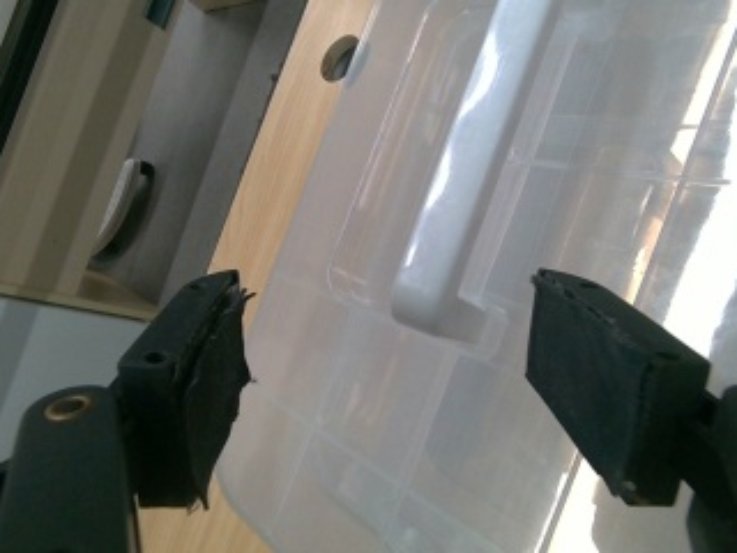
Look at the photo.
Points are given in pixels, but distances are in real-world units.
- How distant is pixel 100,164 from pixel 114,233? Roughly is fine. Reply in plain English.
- 0.6 m or so.
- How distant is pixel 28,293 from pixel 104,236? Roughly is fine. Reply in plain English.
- 0.7 m or so.
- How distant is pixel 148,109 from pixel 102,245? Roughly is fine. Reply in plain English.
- 0.6 m or so.
